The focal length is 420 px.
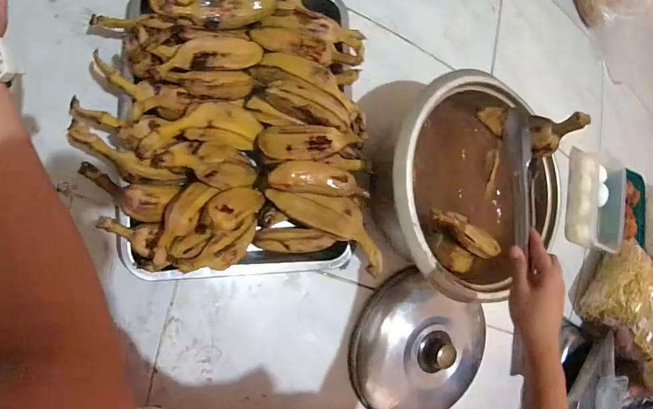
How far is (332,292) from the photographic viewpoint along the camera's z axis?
0.571 metres

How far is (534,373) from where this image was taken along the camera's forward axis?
0.311 m

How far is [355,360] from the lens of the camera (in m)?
0.580

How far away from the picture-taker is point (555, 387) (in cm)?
29.4

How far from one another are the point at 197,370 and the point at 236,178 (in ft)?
0.823

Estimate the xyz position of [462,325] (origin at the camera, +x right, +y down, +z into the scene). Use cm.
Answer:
(22.9, 19.4, 64.9)

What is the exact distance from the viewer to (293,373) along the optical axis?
1.757ft

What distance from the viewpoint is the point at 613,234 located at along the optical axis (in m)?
0.793

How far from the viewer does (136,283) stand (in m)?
0.468

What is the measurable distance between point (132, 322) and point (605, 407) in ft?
3.259

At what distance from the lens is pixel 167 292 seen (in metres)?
0.482

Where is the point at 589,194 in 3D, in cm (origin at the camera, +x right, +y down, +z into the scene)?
(54.1, -4.3, 74.2)

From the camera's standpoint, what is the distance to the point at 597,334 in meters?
0.772

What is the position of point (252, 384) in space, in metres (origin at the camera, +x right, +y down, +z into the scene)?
(-0.098, 0.237, 0.513)
